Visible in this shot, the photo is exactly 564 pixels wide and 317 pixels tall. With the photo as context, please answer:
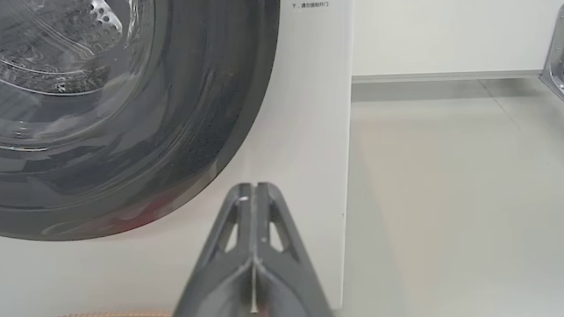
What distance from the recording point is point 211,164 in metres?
0.40

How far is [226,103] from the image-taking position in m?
0.37

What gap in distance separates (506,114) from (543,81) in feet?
0.37

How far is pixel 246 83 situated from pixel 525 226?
59.3 cm

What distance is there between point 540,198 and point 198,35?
703 millimetres

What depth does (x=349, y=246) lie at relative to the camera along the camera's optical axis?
712mm

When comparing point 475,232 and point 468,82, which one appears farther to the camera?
point 468,82

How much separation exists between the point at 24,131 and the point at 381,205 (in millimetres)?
589

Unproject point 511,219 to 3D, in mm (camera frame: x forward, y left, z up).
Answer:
(740, -391, -104)

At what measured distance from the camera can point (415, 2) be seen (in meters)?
0.95

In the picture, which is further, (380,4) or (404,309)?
(380,4)

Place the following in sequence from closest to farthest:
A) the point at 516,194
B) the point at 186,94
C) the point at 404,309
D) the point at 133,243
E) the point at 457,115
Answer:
the point at 186,94 → the point at 133,243 → the point at 404,309 → the point at 516,194 → the point at 457,115

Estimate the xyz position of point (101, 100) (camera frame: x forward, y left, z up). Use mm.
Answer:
(396, 164, 52)

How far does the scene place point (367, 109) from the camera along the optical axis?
3.709 feet

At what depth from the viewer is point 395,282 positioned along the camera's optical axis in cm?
64.0

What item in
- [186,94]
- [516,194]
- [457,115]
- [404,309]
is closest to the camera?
[186,94]

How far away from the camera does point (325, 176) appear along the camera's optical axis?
44.5cm

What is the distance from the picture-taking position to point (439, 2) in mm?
947

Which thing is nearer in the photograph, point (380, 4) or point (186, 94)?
point (186, 94)

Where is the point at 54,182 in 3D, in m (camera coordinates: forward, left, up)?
(0.405, 0.215, -0.023)

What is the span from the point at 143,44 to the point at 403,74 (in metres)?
0.79

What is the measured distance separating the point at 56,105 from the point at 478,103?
0.99 metres

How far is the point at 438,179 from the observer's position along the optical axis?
853 mm
